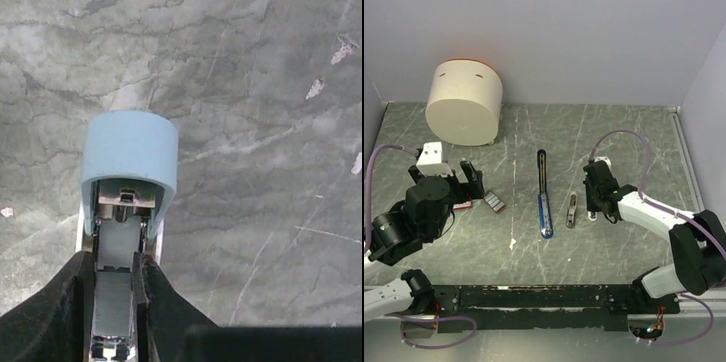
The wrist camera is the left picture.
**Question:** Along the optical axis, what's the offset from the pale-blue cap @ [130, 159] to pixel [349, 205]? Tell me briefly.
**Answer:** By about 81 mm.

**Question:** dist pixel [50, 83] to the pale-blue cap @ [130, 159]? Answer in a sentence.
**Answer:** I'd say 75 mm.

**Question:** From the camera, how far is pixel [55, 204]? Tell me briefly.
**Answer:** Depth: 169 mm.

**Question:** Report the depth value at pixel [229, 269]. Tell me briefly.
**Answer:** Somewhere near 181 mm.

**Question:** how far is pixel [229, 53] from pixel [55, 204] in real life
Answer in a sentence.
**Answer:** I'd say 81 mm.

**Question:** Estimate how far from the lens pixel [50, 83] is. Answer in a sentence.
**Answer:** Pixel [50, 83] sits about 161 mm away.

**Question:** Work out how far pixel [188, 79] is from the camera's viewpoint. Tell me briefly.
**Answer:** 166 mm or so.

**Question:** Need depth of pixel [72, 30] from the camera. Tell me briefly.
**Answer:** Approximately 159 mm.

